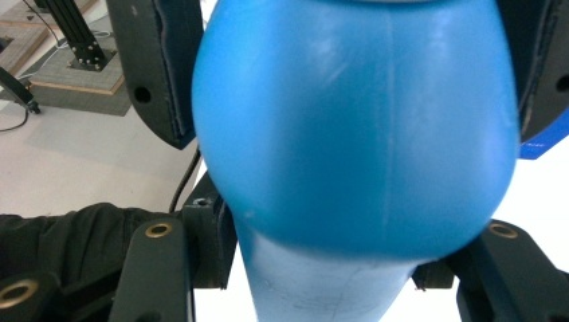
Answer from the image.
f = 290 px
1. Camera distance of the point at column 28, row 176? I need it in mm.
1074 mm
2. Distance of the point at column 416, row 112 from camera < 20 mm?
No
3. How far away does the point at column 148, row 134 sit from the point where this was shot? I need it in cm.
120.5 cm
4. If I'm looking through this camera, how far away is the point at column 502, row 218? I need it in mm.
298 mm
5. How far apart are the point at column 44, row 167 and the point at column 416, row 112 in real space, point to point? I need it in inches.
55.3 in
